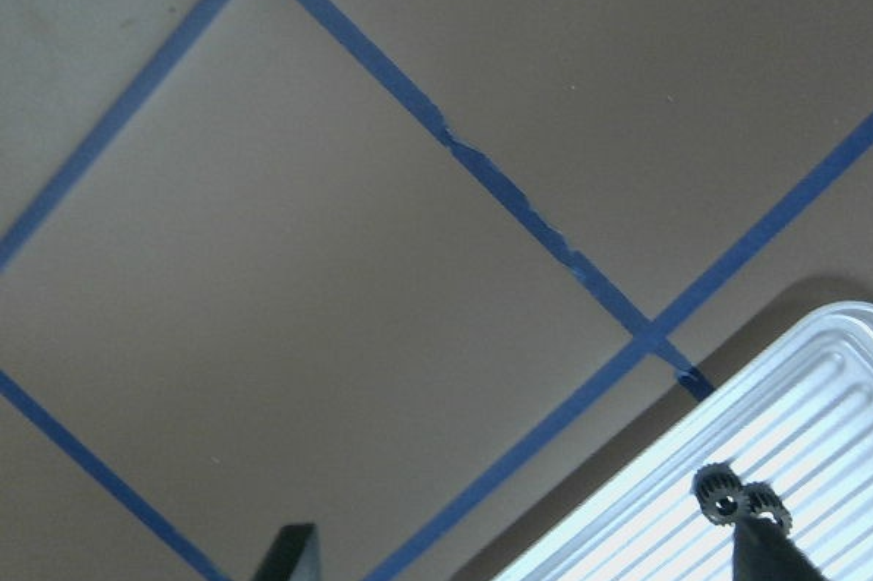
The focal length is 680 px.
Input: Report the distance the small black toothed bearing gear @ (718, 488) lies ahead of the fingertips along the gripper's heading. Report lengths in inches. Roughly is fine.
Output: 5
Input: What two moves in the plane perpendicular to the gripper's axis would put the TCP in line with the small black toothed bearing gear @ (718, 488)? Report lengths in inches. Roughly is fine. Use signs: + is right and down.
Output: 4, 2
